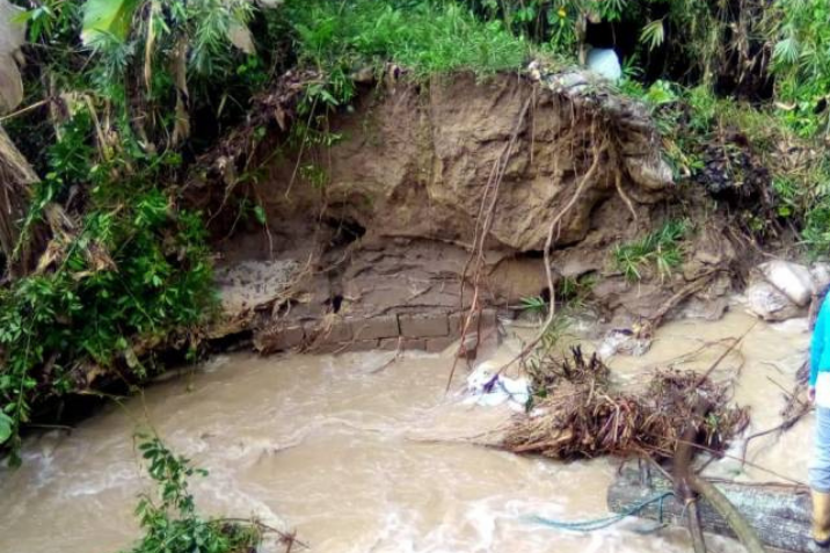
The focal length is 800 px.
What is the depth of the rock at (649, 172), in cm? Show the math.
Edge pixels: (627, 172), (673, 172)
Physical size ≈ 34.5 cm
Size in pixels = 673 − 627 = 46 px
Depth = focal length × physical size / size in pixels = 800 × 34.5 / 46 = 600.0 cm
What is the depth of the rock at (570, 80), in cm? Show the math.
Edge pixels: (555, 83), (587, 76)
Physical size ≈ 23.3 cm
Size in pixels = √((587 − 555)² + (83 − 76)²) = 33 px
Depth = focal length × physical size / size in pixels = 800 × 23.3 / 33 = 564.8 cm
